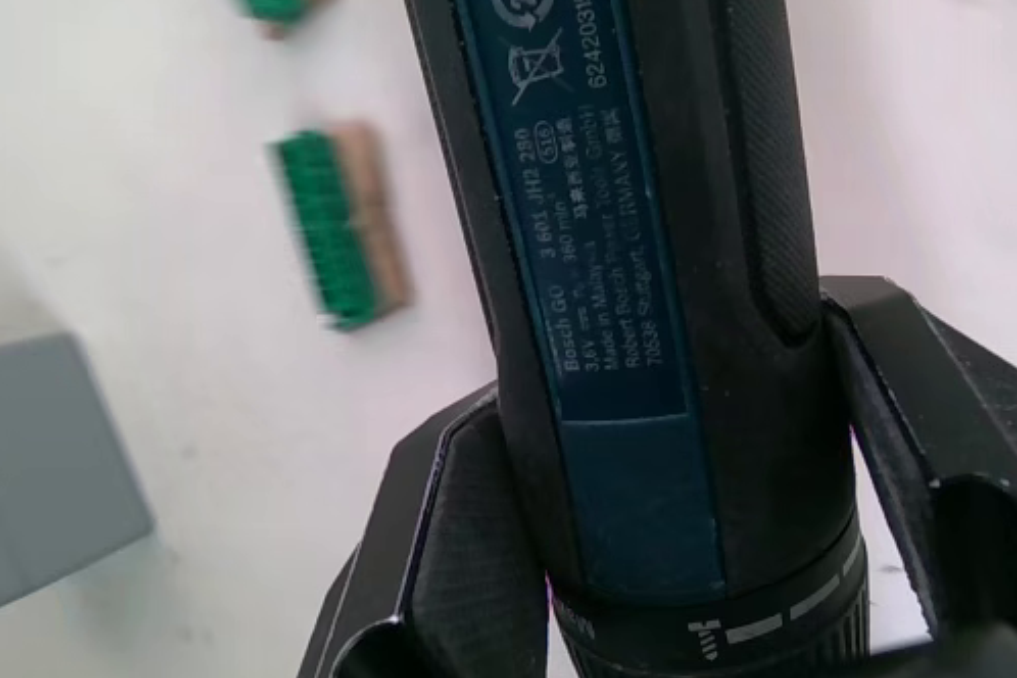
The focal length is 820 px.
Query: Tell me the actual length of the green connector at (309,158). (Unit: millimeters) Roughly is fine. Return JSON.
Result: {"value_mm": 44}
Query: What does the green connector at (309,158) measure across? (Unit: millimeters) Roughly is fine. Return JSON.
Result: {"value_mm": 11}
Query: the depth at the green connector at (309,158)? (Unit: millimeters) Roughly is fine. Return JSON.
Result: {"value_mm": 174}
